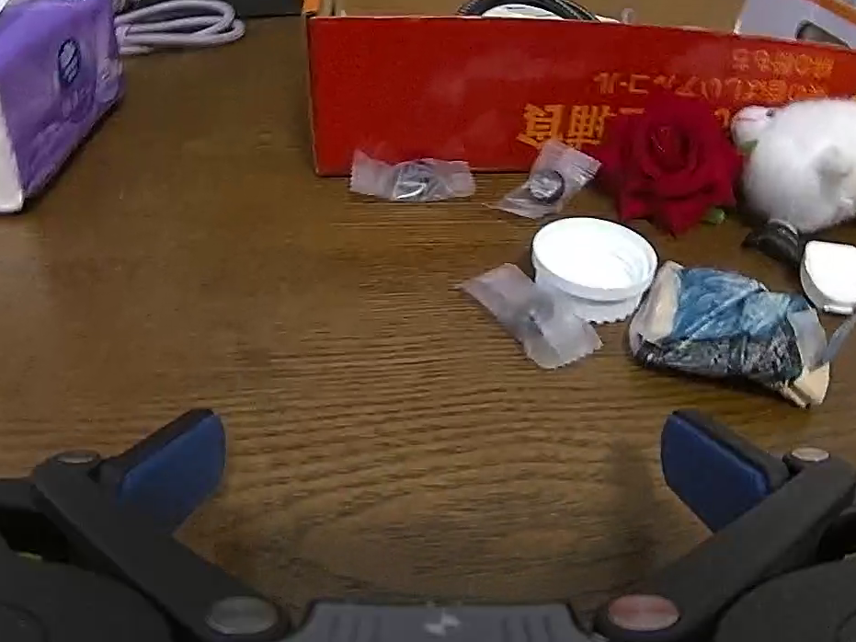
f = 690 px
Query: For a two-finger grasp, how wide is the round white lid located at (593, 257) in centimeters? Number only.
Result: 4.2
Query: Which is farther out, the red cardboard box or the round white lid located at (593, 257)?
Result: red cardboard box
